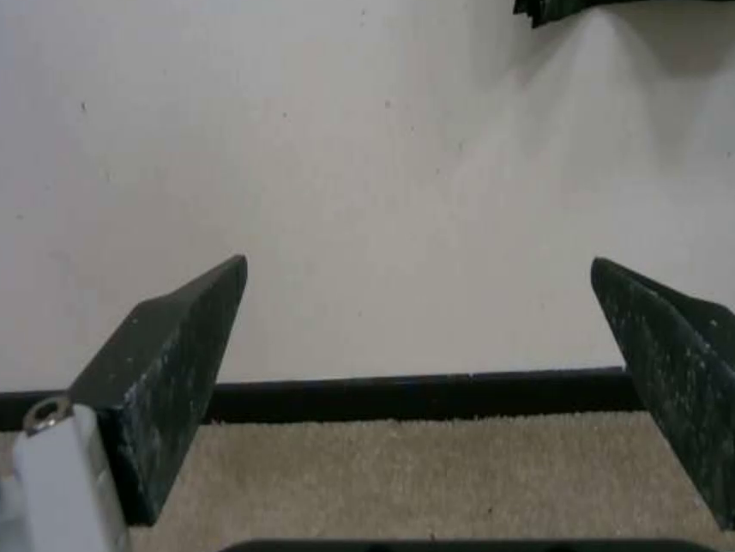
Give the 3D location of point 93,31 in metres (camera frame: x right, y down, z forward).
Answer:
(-0.278, -0.186, 0.432)

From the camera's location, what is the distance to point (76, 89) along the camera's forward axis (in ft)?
1.50

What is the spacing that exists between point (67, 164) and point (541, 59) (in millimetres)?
527

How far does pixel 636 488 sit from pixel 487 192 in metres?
0.31

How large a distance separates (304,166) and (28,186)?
330 mm

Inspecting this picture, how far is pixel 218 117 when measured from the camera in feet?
1.49

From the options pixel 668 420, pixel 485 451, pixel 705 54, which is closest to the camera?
pixel 668 420

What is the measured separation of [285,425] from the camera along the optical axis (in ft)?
1.96

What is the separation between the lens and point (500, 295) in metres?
0.51

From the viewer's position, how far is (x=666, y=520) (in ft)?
1.45

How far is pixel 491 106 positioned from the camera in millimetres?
429

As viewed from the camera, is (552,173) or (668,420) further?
(552,173)

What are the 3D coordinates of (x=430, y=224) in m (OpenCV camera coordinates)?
(0.074, -0.045, 0.484)

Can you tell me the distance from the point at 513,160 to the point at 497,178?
0.02 meters

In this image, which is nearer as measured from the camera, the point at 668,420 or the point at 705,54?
the point at 668,420

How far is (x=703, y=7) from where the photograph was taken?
379mm

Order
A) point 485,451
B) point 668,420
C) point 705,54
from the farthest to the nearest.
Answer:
point 485,451
point 705,54
point 668,420

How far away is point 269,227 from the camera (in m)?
0.50

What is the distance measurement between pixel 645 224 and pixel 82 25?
0.62 meters

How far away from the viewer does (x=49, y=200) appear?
509 millimetres

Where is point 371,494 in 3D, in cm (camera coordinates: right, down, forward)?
(0.6, 19.9, 51.2)

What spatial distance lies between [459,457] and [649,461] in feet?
0.75

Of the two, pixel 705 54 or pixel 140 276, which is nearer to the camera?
pixel 705 54
